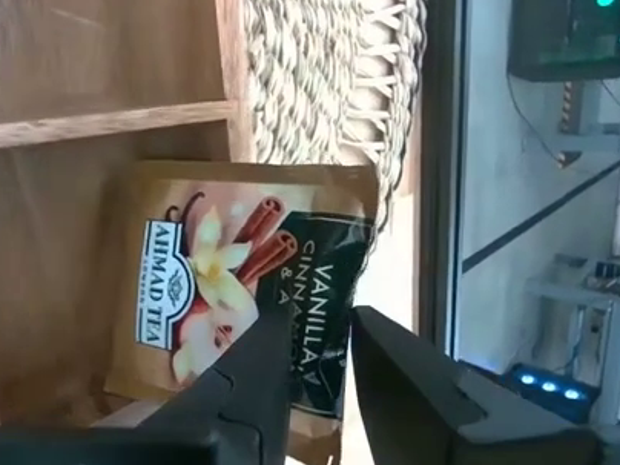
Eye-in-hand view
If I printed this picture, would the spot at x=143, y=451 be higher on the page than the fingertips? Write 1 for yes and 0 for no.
0

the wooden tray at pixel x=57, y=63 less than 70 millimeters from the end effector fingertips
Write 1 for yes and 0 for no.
0

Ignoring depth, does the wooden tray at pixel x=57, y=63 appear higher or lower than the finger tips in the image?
higher

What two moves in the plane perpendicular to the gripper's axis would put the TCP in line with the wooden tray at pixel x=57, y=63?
left: 67 millimeters, then up: 52 millimeters

